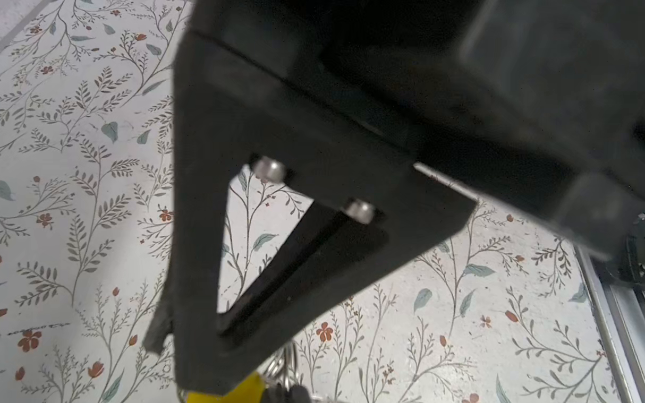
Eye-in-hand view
Comparing how far the spot at pixel 112,60 and the spot at pixel 540,276 are from the camera, the nearer is the spot at pixel 540,276.
Relative to the camera, the spot at pixel 633,325 sits at a depth of 349 millimetres.
In the real scene, the spot at pixel 620,380 and the spot at pixel 112,60 are separated by 622 millimetres, point to point.
distance from the spot at pixel 45,217 to the spot at pixel 487,378 is roughly 414 millimetres
